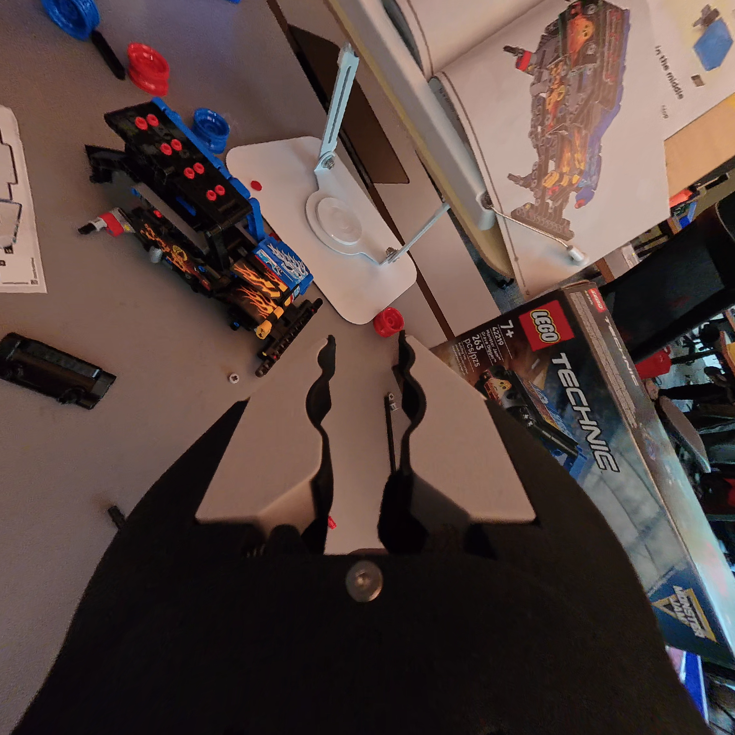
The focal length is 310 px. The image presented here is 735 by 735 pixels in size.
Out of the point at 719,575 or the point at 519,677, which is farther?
the point at 719,575

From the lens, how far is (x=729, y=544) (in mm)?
1860

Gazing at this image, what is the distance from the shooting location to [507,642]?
0.141 ft

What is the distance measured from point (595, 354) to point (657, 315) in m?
0.806

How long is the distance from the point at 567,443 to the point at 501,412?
0.188 m

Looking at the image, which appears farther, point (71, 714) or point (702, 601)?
point (702, 601)

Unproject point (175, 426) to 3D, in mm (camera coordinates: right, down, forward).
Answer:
(-138, 43, 223)

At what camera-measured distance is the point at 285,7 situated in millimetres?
449

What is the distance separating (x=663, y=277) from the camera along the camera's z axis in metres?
0.815

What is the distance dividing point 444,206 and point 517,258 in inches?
3.08

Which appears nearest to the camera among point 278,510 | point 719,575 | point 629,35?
point 278,510

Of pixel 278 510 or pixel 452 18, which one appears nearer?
pixel 278 510

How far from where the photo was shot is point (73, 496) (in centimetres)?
18.3

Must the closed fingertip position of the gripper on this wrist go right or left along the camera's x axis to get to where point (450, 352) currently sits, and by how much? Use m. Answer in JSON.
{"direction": "right", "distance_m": 0.079}

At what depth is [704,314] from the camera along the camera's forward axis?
25.39 inches

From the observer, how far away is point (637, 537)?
0.698ft

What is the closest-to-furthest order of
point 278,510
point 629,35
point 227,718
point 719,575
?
point 227,718 < point 278,510 < point 629,35 < point 719,575

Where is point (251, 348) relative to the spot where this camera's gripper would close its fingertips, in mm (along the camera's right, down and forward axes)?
(-103, -2, 119)

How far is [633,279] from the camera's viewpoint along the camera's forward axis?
941mm

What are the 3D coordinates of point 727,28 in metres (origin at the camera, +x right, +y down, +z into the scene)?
(0.247, -0.233, 0.212)

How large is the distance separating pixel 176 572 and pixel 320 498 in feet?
0.098

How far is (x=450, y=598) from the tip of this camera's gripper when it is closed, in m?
0.117

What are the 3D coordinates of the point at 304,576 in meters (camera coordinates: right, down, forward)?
(-0.010, 0.034, 0.050)

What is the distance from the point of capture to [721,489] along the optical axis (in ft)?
6.676

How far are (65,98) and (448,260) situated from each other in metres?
0.453

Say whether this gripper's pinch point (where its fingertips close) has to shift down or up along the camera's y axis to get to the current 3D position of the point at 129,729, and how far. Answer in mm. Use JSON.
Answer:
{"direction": "down", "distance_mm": 57}

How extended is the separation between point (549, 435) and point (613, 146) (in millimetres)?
210
